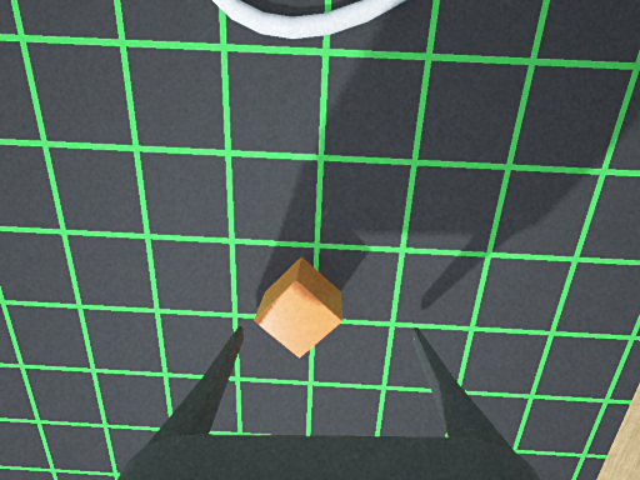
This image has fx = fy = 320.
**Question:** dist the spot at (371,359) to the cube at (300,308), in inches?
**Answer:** about 2.5 inches

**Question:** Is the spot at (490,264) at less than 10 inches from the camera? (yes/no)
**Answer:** yes

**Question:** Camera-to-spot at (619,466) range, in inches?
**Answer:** about 54.4 inches

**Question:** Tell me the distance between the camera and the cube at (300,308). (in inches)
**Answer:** about 5.2 inches

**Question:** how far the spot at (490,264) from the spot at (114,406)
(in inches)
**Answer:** about 8.6 inches

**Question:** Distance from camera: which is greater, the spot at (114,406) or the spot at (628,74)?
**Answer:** the spot at (114,406)

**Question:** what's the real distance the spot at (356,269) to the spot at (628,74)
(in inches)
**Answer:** about 5.2 inches

